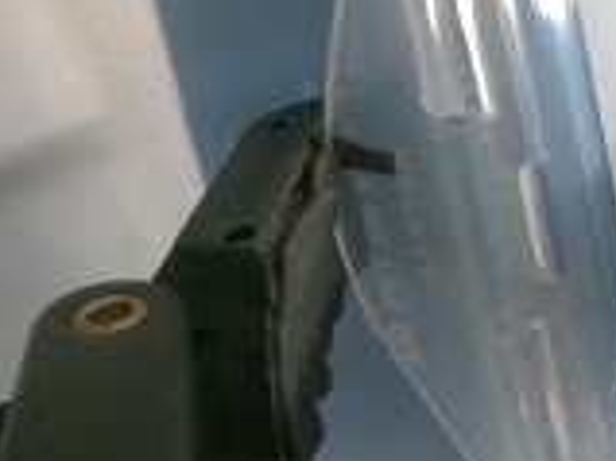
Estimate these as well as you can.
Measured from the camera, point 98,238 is 14.4cm away.
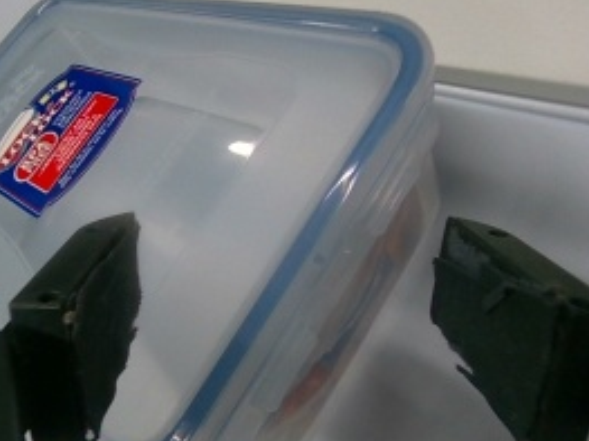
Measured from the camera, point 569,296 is 7.4cm away.
